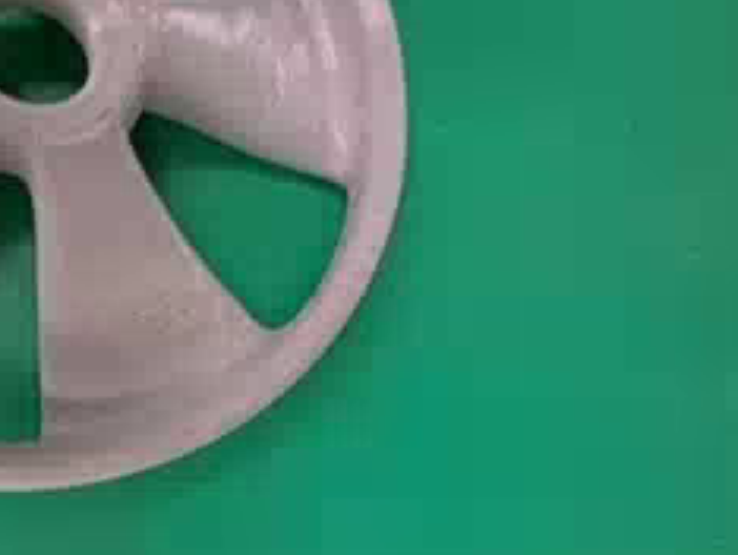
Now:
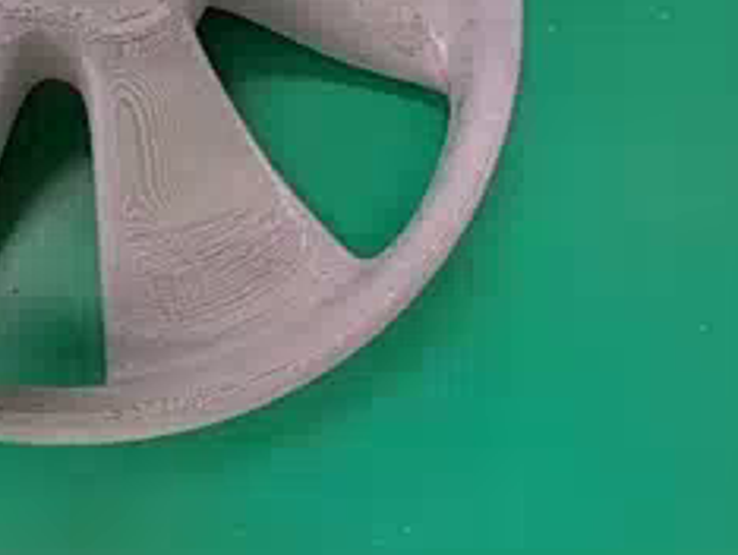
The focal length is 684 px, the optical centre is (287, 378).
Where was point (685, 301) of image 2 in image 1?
[546, 367]
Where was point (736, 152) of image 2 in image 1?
[589, 242]
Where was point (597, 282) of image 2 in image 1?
[472, 350]
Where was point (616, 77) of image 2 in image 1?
[491, 177]
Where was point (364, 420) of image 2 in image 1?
[270, 469]
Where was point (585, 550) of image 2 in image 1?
out of view
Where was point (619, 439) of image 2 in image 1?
[488, 485]
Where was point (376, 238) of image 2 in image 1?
[282, 312]
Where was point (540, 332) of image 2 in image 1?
[423, 393]
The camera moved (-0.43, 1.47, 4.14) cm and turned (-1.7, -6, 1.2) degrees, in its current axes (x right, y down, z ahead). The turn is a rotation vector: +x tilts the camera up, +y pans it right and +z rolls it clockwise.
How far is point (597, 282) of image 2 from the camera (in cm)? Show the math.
In image 1: (472, 350)
Lens distortion: small
Corrected for the turn = (472, 350) rotated by (1.7, 6, -1.2) degrees = (551, 324)
Parallax in x = 551 - 597 = -46 px
Pixels from centre = 551 - 287 = 264 px
Depth = (focal length * move right - pixels from centre * move ahead) / parallax = (684 * (-0.43) - 264 * 4.14) / (-46) = (-294.12 - 1092.96) / (-46) = -1387.08 / (-46) = 30.2 cm
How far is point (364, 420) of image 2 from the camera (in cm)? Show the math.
In image 1: (270, 469)
Lens distortion: small
Corrected for the turn = (270, 469) rotated by (1.7, 6, -1.2) degrees = (343, 448)
Parallax in y = 448 - 420 = 28 px
Pixels from centre = 448 - 378 = 70 px
Depth = (focal length * move down - pixels from centre * move ahead) / parallax = (684 * 1.47 - 70 * 4.14) / 28 = (1005.48 - 289.8) / 28 = 715.68 / 28 = 25.6 cm
